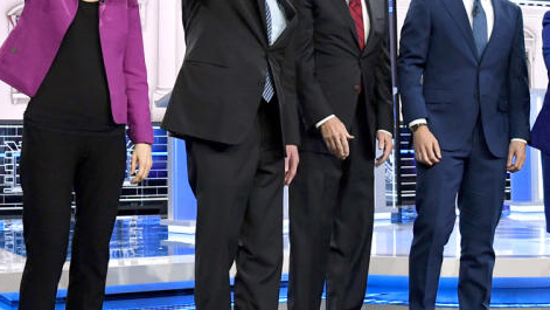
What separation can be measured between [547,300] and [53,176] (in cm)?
350

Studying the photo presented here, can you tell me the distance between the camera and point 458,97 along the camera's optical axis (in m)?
3.09

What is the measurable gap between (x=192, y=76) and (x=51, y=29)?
1.52ft

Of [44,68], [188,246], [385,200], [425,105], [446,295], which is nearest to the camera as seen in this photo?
[44,68]

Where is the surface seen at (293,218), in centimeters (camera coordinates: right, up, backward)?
(6, -21, -287)

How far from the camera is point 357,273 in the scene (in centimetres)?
302

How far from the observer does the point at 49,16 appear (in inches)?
90.4

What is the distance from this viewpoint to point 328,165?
293cm

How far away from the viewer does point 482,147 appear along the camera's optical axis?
3.13m

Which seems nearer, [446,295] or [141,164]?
[141,164]

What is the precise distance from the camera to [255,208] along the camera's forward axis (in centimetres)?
266

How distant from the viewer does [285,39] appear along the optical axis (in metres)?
2.71

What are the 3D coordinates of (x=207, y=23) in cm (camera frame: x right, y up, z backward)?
(-21, 40, -256)

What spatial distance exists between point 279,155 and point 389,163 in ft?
24.3

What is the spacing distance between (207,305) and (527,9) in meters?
10.2

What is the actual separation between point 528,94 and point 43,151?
191 cm

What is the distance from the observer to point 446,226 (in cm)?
308

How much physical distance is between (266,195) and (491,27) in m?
1.14

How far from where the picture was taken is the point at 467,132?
3088 millimetres

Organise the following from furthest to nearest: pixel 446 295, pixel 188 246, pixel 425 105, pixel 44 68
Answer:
pixel 188 246, pixel 446 295, pixel 425 105, pixel 44 68

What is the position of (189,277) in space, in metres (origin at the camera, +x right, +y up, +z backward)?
(-0.53, -0.75, -5.16)

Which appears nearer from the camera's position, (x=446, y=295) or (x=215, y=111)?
(x=215, y=111)

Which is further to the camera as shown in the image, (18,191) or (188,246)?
(18,191)
